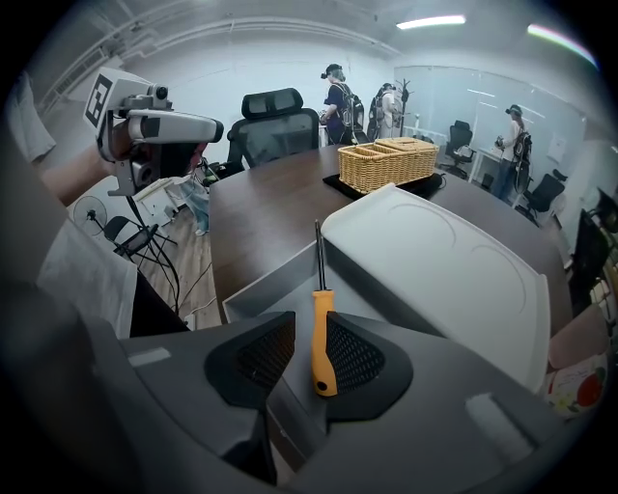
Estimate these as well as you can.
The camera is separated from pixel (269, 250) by 238 millimetres.
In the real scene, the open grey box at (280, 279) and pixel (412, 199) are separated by 193 millimetres, point to point.
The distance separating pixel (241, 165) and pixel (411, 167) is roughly 2109 millimetres.
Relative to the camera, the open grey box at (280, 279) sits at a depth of 148 millimetres.
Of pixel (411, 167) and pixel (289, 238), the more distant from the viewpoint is pixel (411, 167).
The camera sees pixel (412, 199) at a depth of 166 millimetres.
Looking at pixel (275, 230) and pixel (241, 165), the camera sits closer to pixel (275, 230).
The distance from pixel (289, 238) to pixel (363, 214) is 140 millimetres.
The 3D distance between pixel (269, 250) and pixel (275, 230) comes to 51 millimetres.
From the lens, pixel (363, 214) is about 158 millimetres away.
